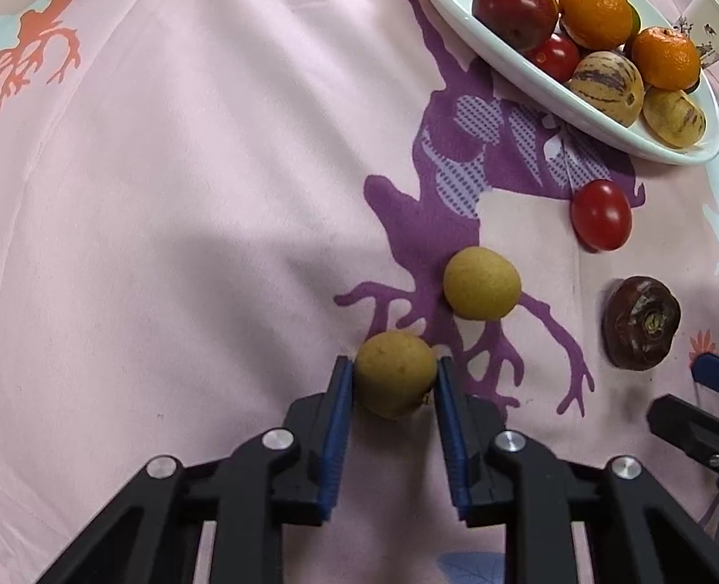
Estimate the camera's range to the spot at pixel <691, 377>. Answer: approximately 150 mm
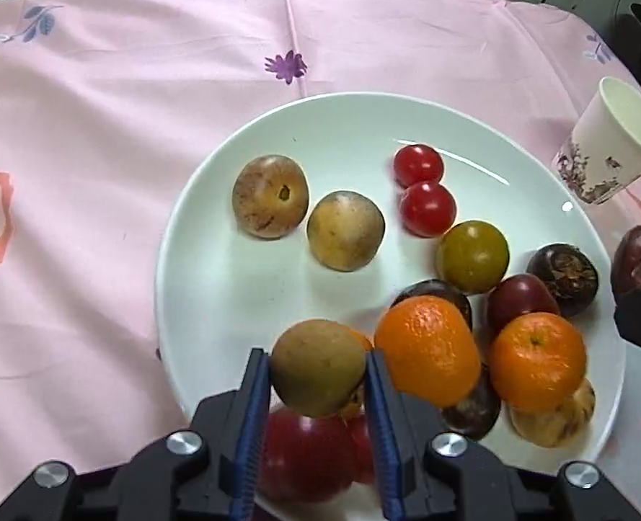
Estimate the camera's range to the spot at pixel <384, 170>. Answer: approximately 266 mm
